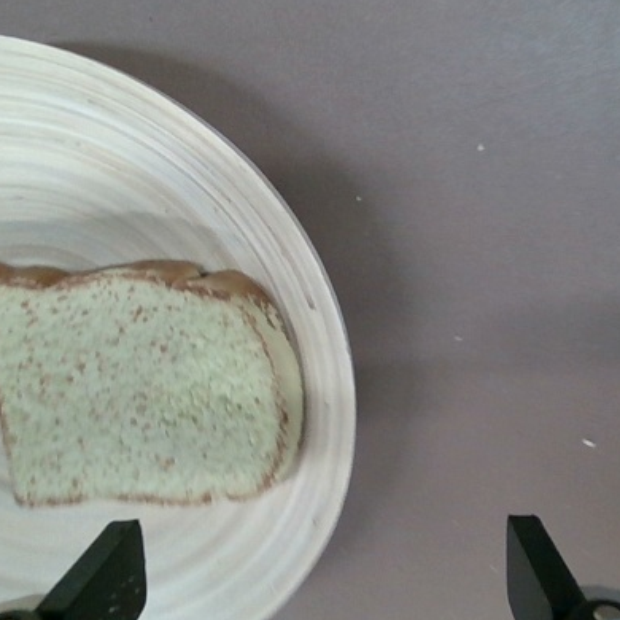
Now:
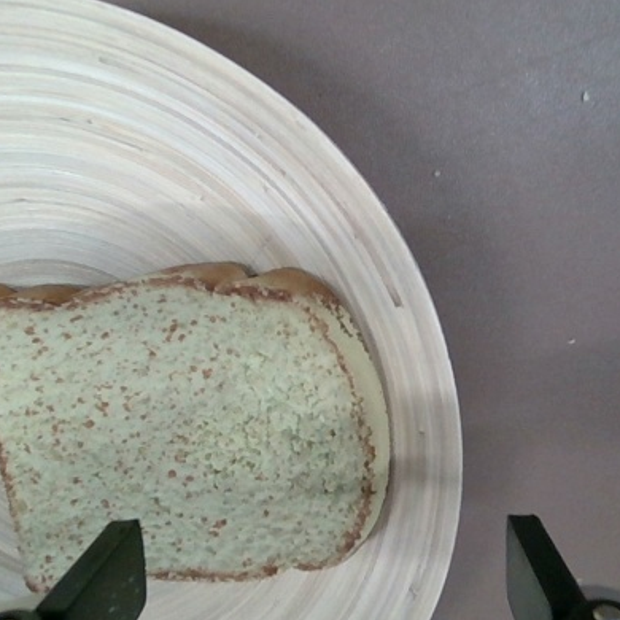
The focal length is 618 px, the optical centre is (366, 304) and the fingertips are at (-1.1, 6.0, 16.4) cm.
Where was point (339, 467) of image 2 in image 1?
[260, 425]
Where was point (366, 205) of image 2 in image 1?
[290, 233]
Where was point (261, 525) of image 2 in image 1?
[201, 464]
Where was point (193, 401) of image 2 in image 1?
[152, 368]
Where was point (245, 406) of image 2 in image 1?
[192, 375]
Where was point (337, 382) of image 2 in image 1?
[262, 363]
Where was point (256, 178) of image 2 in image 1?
[209, 201]
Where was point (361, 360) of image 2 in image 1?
[282, 346]
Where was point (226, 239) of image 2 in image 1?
[184, 243]
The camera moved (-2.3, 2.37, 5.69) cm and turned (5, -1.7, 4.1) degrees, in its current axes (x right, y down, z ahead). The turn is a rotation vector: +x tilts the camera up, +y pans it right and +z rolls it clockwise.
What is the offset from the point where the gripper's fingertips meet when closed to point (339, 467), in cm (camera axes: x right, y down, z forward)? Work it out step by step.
Same point in image 1: (260, 425)
Lens distortion: small
With the camera's turn undone = (260, 425) rotated by (-5, 1.7, -4.1) degrees = (288, 488)
Parallax in x = 288 − 339 = -51 px
Pixels from centre = 288 − 366 = -78 px
Depth = (focal length × move right − pixels from centre × move ahead) ÷ parallax = (618 × (-2.3) − (-78) × 5.69) ÷ (-51) = (-1421.4 − (-443.82)) ÷ (-51) = -977.58 ÷ (-51) = 19.2 cm
Right of the camera = (x − centre x) × depth ÷ focal length = (339 − 366) × 19.2 ÷ 618 = -0.8 cm
Down from the camera = (y − centre y) × depth ÷ focal length = (467 − 304) × 19.2 ÷ 618 = 5.1 cm
Offset = (right, down, depth) − fingertips = (-0.8, 5.1, 19.2) − (-1.1, 6.0, 16.4) = (0.3, -0.9, 2.8) cm
Between the fingers? no
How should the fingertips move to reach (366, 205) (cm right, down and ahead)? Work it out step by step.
Same point in image 1: (290, 233)
Lens distortion: small
With the camera's turn undone = (290, 233) rotated by (-5, 1.7, -4.1) degrees = (306, 292)
Parallax in y = 292 − 205 = 87 px
Pixels from centre = 292 − 304 = -12 px
Depth = (focal length × move down − pixels from centre × move ahead) ÷ parallax = (618 × 2.37 − (-12) × 5.69) ÷ 87 = (1464.66 − (-68.28)) ÷ 87 = 1532.94 ÷ 87 = 17.6 cm
Right of the camera = (x − centre x) × depth ÷ focal length = (366 − 366) × 17.6 ÷ 618 = 0.0 cm
Down from the camera = (y − centre y) × depth ÷ focal length = (205 − 304) × 17.6 ÷ 618 = -2.8 cm
Offset = (right, down, depth) − fingertips = (0.0, -2.8, 17.6) − (-1.1, 6.0, 16.4) = (1.1, -8.8, 1.2) cm
Between the fingers? no
